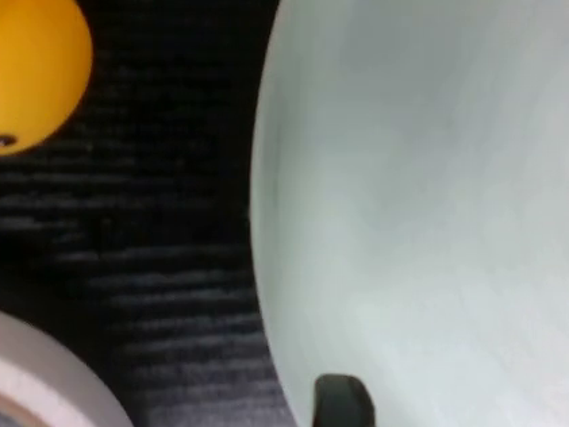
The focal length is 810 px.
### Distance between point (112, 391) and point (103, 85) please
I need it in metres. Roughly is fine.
0.06 m

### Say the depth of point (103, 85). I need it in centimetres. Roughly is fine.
16 cm

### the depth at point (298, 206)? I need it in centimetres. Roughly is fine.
17 cm

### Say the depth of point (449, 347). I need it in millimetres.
176 mm

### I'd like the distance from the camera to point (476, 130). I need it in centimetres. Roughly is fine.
17 cm

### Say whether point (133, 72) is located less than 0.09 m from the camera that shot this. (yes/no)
No

